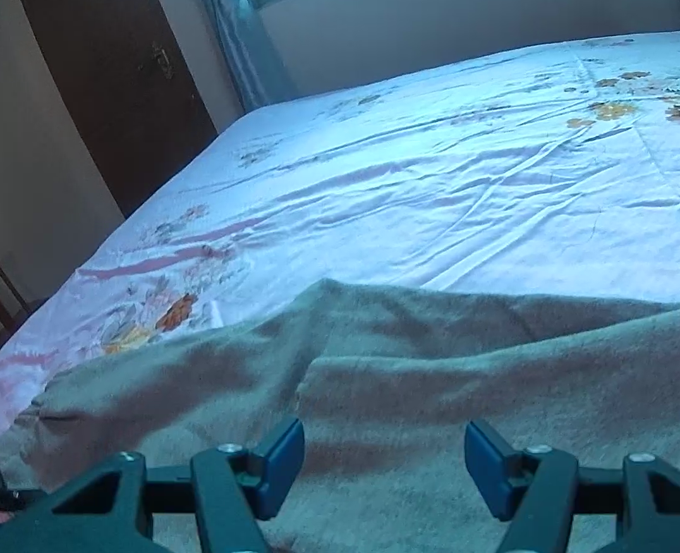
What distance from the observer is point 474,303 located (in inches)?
11.38

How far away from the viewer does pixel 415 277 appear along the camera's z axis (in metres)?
0.375

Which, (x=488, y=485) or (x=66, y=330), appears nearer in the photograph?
(x=488, y=485)

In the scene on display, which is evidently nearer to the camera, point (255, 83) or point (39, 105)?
point (255, 83)

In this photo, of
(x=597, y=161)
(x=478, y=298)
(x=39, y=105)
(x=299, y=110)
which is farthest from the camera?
(x=39, y=105)

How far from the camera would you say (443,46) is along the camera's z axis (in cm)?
149.2

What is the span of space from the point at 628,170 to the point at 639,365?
277mm

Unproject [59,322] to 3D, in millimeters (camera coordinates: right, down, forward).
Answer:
(-440, 61, 641)

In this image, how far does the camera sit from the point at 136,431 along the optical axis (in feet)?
1.075

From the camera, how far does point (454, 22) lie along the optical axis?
143.3 centimetres

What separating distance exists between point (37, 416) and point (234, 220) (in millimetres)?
391

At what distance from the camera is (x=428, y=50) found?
1518 millimetres

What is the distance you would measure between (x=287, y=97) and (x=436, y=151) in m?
1.317

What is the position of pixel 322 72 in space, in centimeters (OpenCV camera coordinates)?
(-7.9, -78.6, 169.9)

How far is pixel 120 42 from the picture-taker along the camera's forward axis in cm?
184.3

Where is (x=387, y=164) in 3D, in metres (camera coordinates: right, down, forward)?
(0.060, -0.146, 0.596)

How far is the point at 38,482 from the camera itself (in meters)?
0.315

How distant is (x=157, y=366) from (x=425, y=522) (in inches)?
10.12

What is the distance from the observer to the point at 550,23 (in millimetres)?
1320

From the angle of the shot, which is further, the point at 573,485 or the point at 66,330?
the point at 66,330

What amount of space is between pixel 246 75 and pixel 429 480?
170.1cm

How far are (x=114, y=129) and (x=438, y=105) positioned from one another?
6.466 ft

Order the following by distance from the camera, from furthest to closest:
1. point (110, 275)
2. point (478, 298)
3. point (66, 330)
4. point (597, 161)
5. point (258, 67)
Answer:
point (258, 67), point (110, 275), point (66, 330), point (597, 161), point (478, 298)
